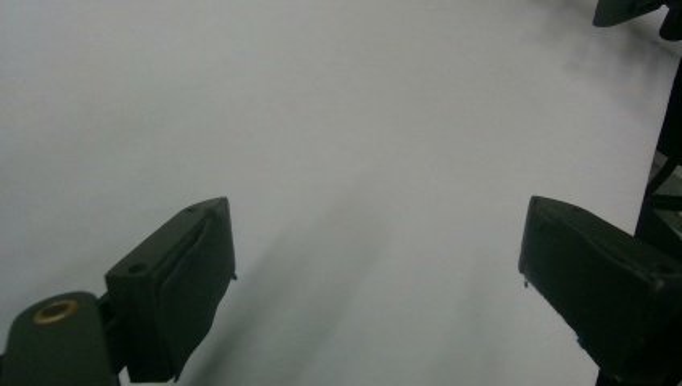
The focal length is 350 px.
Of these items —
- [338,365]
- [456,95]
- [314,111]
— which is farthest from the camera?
[456,95]

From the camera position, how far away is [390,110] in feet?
0.64

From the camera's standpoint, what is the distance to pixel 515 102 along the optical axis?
232mm

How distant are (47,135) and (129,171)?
0.113 ft

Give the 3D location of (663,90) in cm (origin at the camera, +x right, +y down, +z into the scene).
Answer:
(27.3, -8.7, 29.4)

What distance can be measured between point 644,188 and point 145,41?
0.31 m

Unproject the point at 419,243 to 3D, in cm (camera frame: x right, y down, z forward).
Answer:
(3.6, 2.3, 16.0)

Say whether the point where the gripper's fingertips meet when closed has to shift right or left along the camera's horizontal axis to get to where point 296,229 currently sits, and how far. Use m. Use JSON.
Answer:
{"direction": "left", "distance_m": 0.028}

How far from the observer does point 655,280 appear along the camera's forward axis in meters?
0.06

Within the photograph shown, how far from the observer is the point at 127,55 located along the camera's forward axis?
167 mm

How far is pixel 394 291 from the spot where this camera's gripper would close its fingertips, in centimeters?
4.8

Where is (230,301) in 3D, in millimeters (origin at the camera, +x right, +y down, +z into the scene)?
(-40, 40, 127)

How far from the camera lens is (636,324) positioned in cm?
6.2

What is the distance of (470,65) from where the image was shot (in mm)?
238

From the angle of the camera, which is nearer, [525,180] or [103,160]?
[103,160]

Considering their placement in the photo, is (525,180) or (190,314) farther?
(525,180)

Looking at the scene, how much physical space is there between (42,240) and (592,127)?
311 mm

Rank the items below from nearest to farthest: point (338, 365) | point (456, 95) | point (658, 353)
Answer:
point (658, 353)
point (338, 365)
point (456, 95)

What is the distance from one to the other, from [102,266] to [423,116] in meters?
0.17

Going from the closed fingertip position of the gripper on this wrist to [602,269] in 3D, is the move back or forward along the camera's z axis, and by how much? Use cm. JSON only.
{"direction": "back", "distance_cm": 4.5}

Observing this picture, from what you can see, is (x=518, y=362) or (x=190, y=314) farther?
(x=518, y=362)

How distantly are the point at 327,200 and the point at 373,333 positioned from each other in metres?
0.06

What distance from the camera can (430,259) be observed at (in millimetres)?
158

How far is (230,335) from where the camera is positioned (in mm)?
122

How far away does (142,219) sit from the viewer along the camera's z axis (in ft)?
0.43

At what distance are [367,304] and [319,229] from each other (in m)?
0.04

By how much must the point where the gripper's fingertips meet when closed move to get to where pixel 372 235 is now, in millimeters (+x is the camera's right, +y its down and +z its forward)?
(4, 11, 42)
